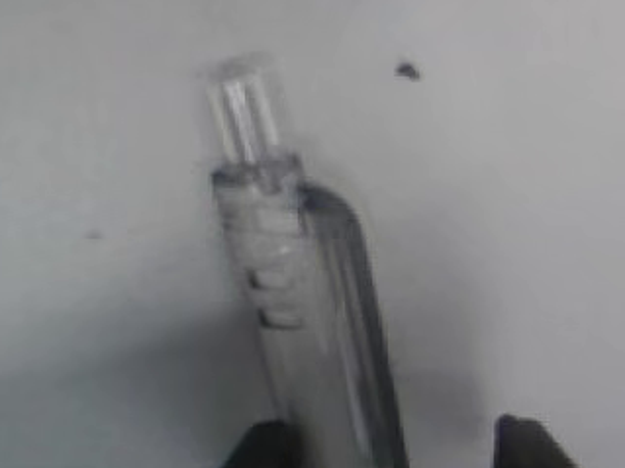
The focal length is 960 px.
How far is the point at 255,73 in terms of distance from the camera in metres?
0.12

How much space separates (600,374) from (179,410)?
0.06 metres

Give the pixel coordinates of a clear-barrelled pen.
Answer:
(310, 388)

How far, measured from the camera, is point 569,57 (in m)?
0.12

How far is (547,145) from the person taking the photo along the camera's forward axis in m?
0.12

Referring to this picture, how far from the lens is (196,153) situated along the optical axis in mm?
117

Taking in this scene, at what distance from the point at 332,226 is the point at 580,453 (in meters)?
0.05

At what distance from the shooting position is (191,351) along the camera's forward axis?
124 millimetres

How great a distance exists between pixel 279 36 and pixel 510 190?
1.36 inches

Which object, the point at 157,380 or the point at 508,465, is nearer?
the point at 508,465

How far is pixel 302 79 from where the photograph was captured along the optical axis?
0.379 ft

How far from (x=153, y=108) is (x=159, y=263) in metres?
0.02

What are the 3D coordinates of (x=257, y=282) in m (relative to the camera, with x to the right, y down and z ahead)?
(-0.007, 0.006, 0.117)

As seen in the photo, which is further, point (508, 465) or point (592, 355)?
point (592, 355)

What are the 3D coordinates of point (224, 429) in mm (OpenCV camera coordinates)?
(-11, 26, 126)

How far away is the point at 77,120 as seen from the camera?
116 millimetres

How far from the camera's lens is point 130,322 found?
0.12 meters
